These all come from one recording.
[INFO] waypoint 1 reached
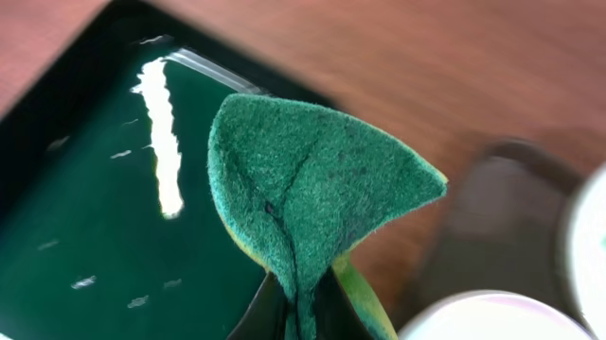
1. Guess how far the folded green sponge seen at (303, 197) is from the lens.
9.4 centimeters
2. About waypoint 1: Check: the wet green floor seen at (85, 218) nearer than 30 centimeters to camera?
yep
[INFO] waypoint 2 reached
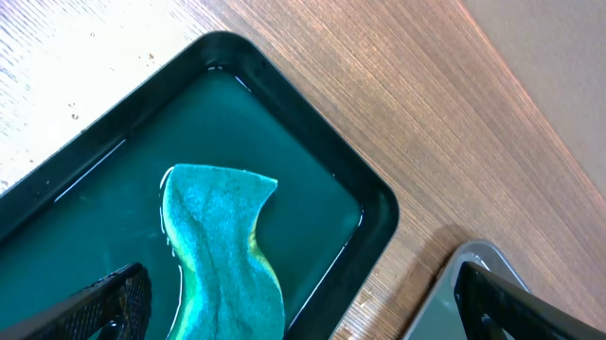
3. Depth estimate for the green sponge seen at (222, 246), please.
18.4 centimeters
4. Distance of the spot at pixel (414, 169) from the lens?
29.9 centimeters
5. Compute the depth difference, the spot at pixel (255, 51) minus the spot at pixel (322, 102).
-5.7 centimeters
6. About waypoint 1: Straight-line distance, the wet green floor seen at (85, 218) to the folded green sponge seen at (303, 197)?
18.4 centimeters
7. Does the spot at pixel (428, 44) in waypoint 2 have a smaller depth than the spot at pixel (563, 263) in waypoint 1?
nope
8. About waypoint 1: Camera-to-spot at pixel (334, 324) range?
6.0 centimeters
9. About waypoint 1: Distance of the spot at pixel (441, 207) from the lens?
24.1 centimeters
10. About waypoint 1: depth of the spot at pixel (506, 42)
28.9 centimeters
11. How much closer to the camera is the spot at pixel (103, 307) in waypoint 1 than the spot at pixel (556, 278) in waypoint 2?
17.7 centimeters
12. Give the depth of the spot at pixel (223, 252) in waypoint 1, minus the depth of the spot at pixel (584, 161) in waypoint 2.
-20.0 centimeters
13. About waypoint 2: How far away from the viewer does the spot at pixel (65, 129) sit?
18.7 centimeters
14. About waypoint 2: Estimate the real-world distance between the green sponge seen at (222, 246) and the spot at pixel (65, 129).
12.1 centimeters
